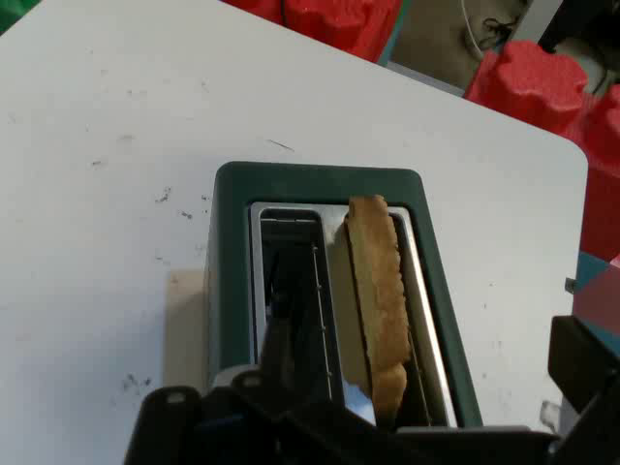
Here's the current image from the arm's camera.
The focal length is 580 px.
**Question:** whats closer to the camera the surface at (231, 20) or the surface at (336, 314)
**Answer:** the surface at (336, 314)

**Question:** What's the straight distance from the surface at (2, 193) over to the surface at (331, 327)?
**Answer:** 0.332 meters

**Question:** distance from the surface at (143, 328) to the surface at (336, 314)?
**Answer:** 0.203 meters

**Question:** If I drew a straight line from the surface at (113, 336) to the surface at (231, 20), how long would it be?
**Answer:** 0.389 meters

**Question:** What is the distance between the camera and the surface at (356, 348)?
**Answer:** 0.284 meters

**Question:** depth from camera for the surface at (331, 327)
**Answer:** 0.292 meters

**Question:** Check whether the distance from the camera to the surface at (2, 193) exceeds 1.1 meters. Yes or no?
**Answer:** no

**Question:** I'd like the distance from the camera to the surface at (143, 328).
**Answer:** 0.438 meters

